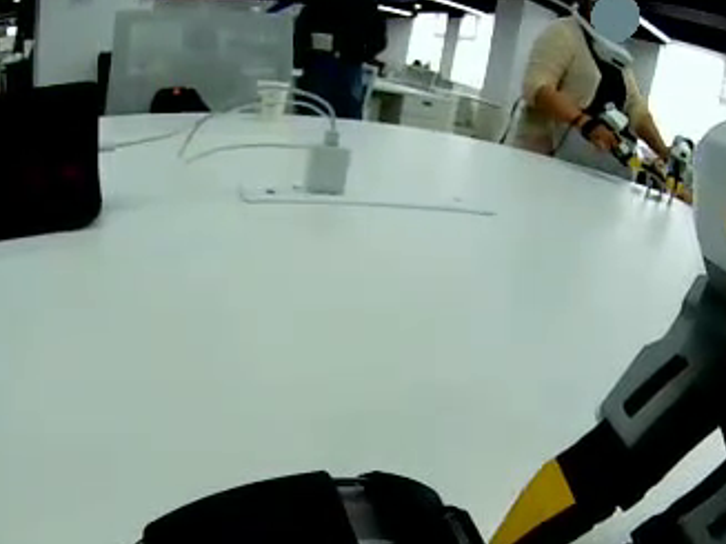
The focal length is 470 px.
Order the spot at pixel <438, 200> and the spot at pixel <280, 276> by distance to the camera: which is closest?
the spot at pixel <280, 276>
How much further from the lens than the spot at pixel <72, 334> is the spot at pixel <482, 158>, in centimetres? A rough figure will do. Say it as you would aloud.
seventy-four centimetres
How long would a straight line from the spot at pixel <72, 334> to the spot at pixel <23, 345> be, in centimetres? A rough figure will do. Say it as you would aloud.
three centimetres
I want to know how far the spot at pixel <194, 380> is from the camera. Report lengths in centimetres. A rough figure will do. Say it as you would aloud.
twenty-two centimetres
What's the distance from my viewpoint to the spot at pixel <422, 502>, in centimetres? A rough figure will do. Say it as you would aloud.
eight centimetres
